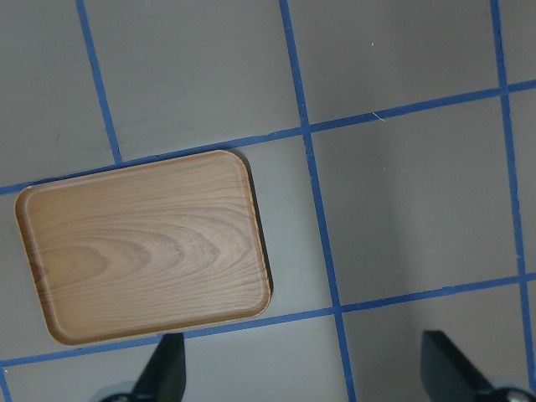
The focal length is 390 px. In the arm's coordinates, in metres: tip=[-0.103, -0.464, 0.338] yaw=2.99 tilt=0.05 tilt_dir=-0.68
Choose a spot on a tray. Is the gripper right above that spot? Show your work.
Tray: at (146, 243)
Where the gripper would land: (292, 222)
Gap right in the picture ≈ -0.193 m
Gap up in the picture ≈ -0.025 m
Picture right, in the arm's axes = (cos(yaw), sin(yaw)) = (cos(2.99), sin(2.99)) = (-0.989, 0.151)
Picture up, in the arm's axes = (-sin(yaw), cos(yaw)) = (-0.151, -0.989)
Move = gap right * picture right + gap up * picture up = -0.193 * (-0.989, 0.151) + (-0.025) * (-0.151, -0.989) = (0.195, -0.004) m
New position = tip + move = (-0.103, -0.464) + (0.195, -0.004) = (0.092, -0.468) m
Length of the move = sqrt(0.195^2 + (-0.004)^2) = 0.195 m
Lined up (within 0.02 m)? 0.195 >= 0.02, so no
